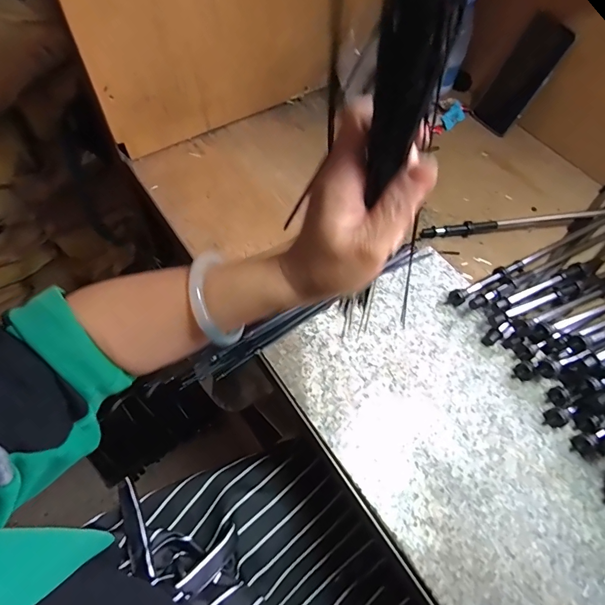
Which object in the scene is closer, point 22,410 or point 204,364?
point 22,410

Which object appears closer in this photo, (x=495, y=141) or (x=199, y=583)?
(x=199, y=583)

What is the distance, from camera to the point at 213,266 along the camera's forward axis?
0.921 feet

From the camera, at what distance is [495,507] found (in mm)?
362

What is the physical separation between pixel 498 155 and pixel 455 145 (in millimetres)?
70

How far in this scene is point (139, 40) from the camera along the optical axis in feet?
1.52

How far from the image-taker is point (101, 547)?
0.27m

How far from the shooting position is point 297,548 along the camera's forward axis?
1.556 feet

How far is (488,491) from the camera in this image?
1.208 feet

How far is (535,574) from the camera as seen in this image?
0.34 m

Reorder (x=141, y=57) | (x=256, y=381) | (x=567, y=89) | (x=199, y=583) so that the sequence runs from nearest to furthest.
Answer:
1. (x=199, y=583)
2. (x=141, y=57)
3. (x=567, y=89)
4. (x=256, y=381)

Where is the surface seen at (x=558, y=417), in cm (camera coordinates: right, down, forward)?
(25.3, 11.3, 39.4)

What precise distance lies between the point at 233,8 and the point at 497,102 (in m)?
0.43

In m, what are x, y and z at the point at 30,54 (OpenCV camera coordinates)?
(-0.507, -0.462, 0.729)

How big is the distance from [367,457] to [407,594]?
0.23 m

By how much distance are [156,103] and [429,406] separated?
51.7 centimetres

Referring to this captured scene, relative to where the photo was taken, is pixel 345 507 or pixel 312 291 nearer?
pixel 312 291

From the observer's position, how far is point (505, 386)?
420 mm

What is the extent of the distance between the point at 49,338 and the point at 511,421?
41.6 cm

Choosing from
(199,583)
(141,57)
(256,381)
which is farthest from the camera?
(256,381)

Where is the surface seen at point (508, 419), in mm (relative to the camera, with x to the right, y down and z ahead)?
(208, 117, 403)

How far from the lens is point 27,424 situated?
0.24 meters

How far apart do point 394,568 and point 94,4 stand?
721 mm
